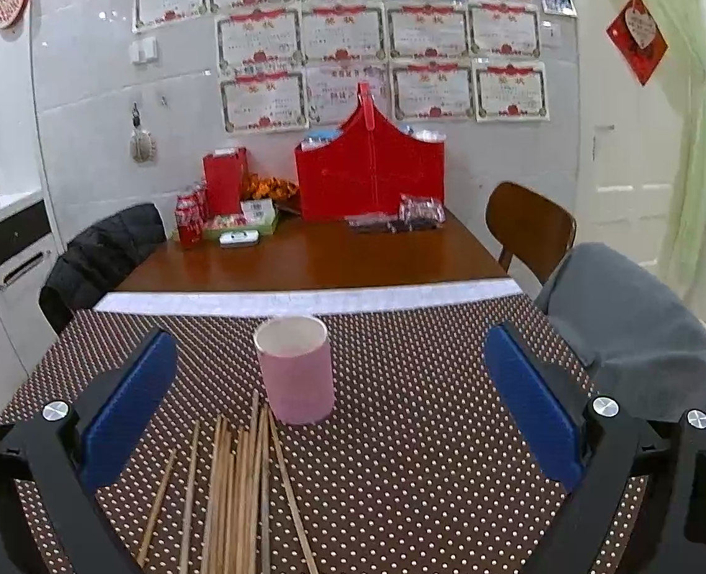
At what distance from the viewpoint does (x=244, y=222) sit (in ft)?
3.315

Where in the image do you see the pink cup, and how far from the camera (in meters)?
(297, 372), 0.392 meters

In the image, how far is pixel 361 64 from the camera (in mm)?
1028

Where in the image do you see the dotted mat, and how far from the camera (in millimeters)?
(424, 459), 377 millimeters

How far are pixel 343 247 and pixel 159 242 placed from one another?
1.766ft

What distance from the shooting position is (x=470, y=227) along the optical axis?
1.294 meters

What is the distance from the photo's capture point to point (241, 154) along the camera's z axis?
1.088 metres

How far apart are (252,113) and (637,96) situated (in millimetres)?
1585

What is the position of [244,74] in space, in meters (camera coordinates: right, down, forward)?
(-0.335, -0.649, 1.023)

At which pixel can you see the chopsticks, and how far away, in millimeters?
[238, 509], 325 millimeters

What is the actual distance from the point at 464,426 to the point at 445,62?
1069mm

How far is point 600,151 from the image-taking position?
125.9 centimetres

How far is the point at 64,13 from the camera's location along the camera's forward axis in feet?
2.716

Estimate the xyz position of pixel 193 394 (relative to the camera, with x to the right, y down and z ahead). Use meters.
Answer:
(-0.209, 0.151, 0.470)

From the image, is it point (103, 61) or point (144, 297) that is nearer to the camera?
point (144, 297)

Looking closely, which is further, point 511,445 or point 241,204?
point 241,204

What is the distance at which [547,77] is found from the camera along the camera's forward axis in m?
1.051

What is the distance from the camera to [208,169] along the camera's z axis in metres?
1.021

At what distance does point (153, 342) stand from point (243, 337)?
50.0 cm

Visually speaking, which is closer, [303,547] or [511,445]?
[303,547]
